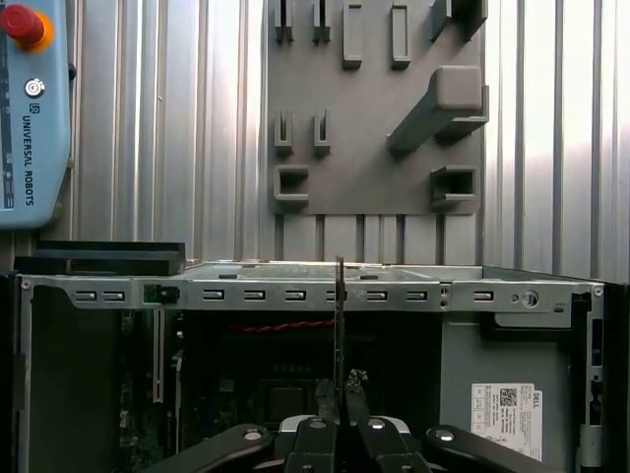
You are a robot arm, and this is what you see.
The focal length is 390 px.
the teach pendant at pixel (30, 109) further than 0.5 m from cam no
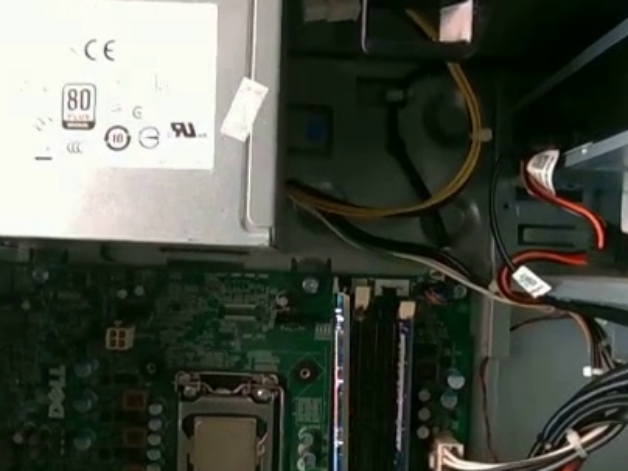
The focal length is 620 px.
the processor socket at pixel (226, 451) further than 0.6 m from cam no
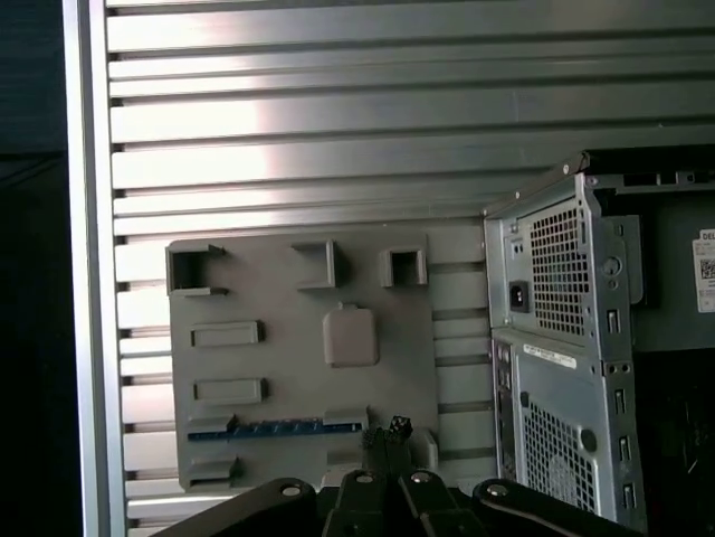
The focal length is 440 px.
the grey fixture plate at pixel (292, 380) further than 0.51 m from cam no
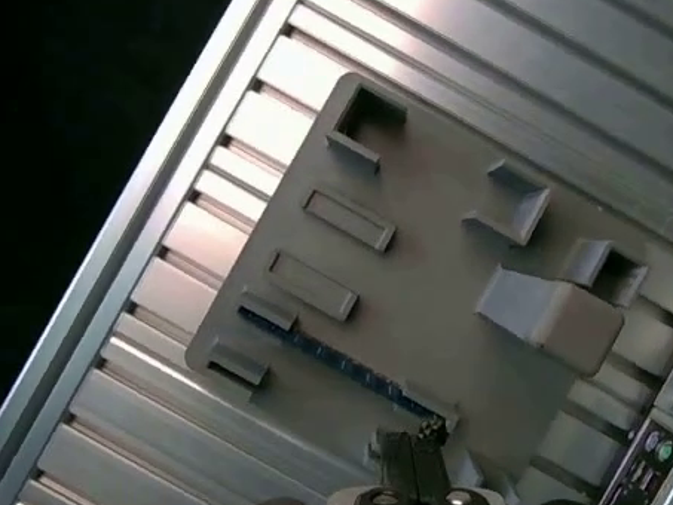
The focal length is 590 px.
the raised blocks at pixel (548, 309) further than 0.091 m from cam yes
